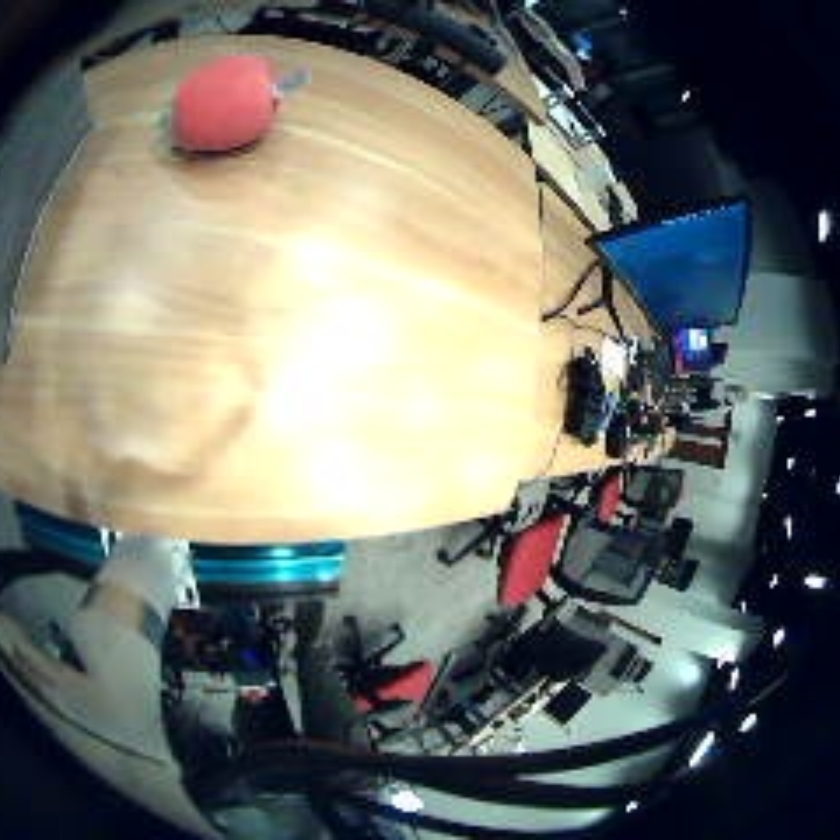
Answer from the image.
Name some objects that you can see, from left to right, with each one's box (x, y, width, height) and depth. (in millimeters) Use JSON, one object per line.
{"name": "red chair", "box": [497, 511, 73, 98], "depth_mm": 913}
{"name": "red chair", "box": [595, 469, 28, 56], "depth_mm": 1383}

